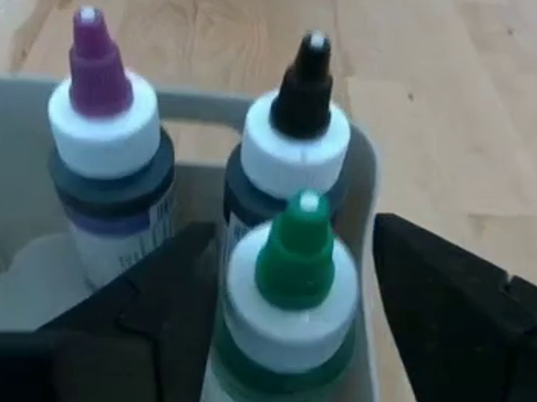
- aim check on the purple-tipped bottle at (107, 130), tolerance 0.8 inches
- Nope
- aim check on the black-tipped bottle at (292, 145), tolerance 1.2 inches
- Yep
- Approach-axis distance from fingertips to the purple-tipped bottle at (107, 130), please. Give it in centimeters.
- About 1.7 centimeters
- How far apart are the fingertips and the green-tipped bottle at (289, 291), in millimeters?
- About 21 millimeters
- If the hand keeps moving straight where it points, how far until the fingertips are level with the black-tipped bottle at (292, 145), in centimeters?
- About 1.6 centimeters
